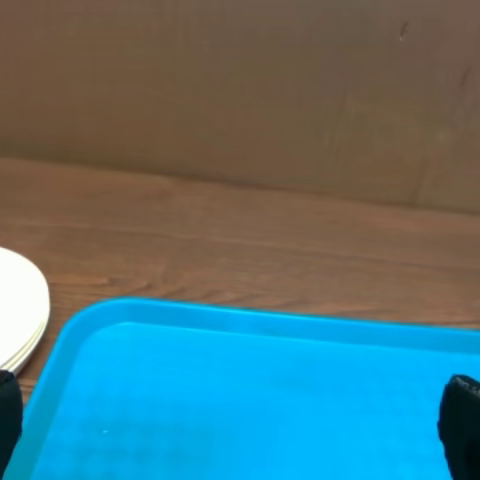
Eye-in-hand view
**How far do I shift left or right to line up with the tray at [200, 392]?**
About 2.1 centimeters left.

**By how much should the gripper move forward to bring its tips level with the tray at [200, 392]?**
That'd be 14.8 centimeters.

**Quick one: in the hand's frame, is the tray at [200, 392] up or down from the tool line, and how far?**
Move 15.0 centimeters down.

